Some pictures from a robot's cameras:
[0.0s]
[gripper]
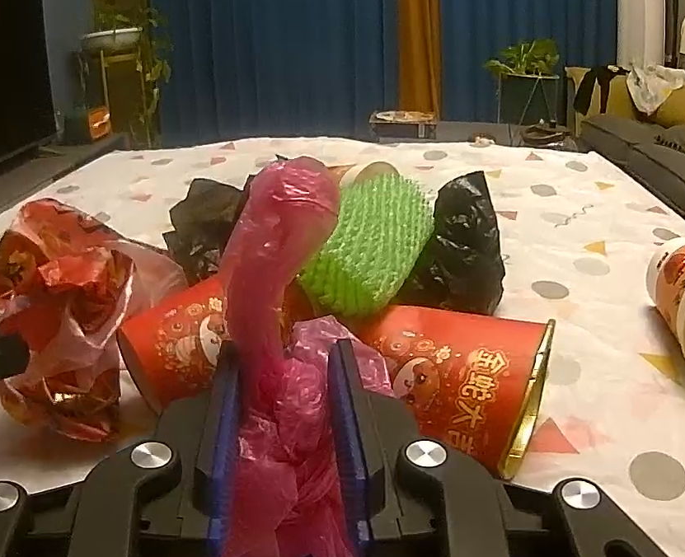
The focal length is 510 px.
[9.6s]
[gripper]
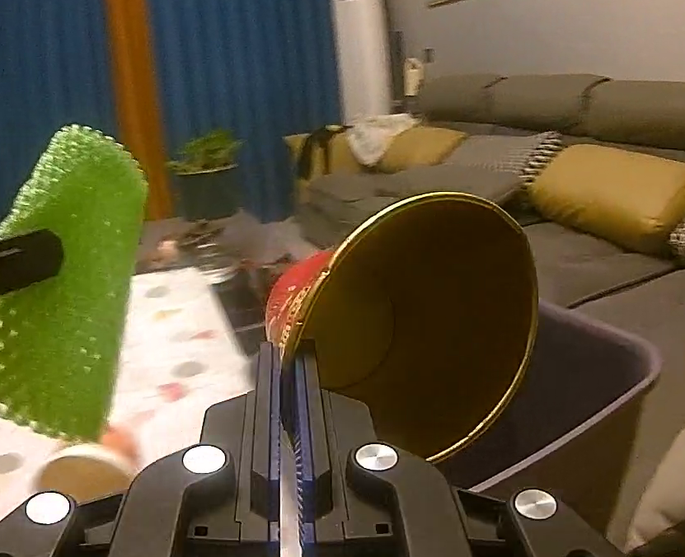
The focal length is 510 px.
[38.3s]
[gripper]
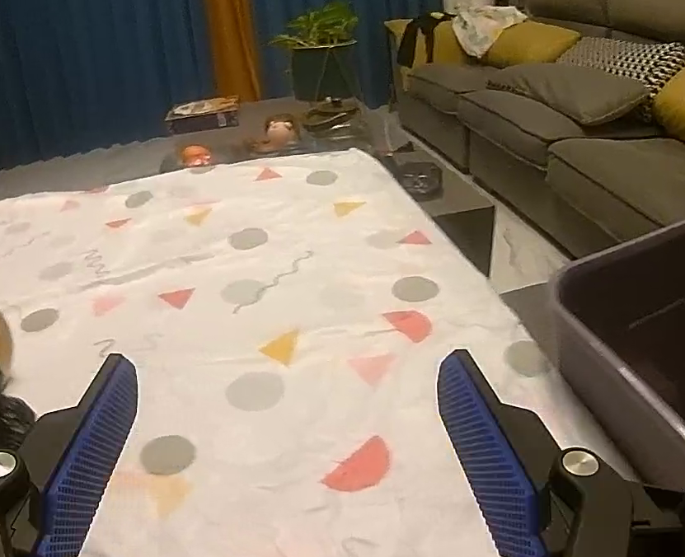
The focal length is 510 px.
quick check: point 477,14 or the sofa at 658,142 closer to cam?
the sofa at 658,142

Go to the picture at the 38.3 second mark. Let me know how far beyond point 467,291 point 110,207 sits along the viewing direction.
154 millimetres

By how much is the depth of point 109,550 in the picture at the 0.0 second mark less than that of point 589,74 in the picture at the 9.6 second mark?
1745 millimetres

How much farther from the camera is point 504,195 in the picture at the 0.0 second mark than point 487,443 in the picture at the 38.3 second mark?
418 millimetres

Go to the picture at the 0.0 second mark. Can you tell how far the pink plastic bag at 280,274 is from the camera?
113 millimetres

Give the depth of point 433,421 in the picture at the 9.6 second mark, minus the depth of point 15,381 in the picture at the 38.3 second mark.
-121 millimetres

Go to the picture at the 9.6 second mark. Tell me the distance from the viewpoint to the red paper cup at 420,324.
170 millimetres

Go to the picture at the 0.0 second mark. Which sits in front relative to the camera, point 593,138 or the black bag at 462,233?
the black bag at 462,233

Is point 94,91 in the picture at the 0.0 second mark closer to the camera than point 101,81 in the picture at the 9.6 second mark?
yep

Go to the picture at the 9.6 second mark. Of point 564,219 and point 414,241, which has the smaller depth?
point 414,241

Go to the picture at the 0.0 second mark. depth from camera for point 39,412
196 millimetres

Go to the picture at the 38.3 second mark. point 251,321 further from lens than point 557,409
yep

